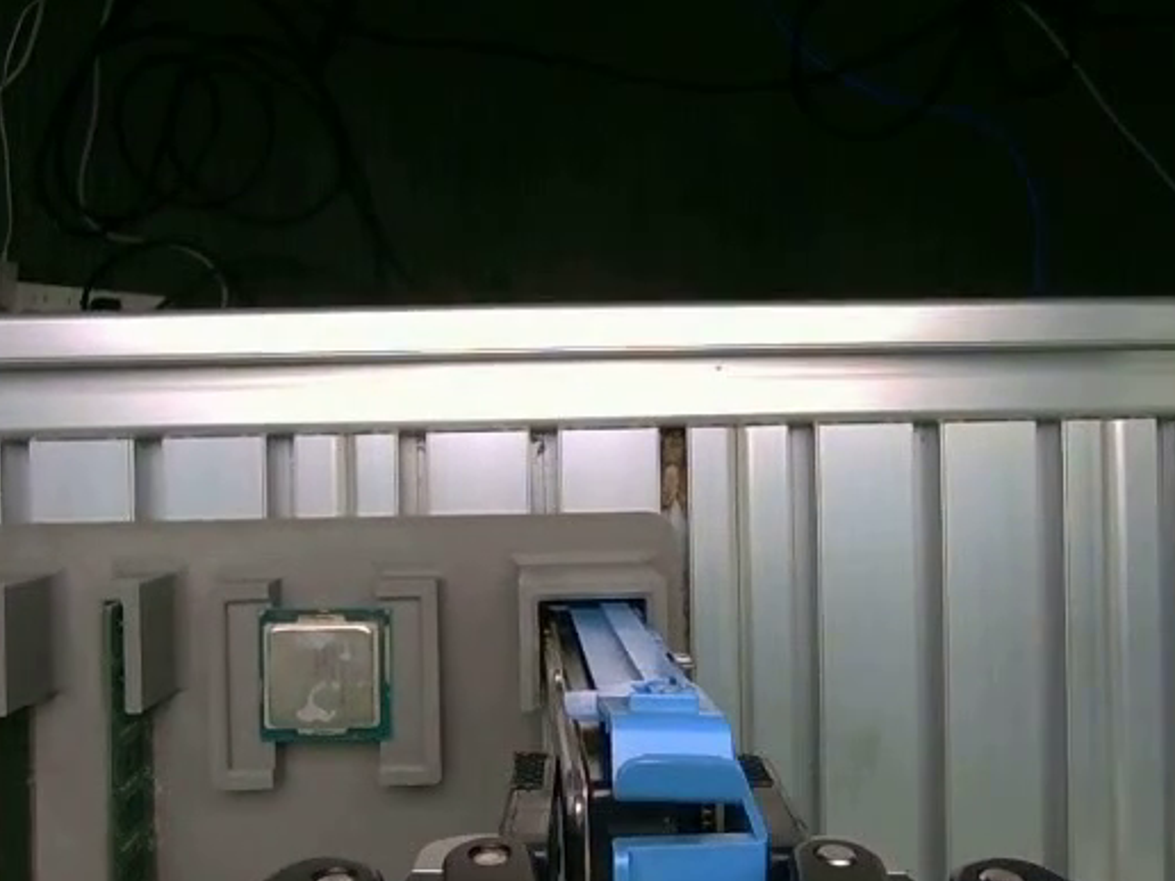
The direction the processor chip must move sideways to be horizontally centred in the image is right.
Measured along the camera's axes, the move that sends the processor chip near (329, 677) to where the grey holder tray near (474, 567) is comes to 39 mm to the right, 29 mm up and 14 mm forward.
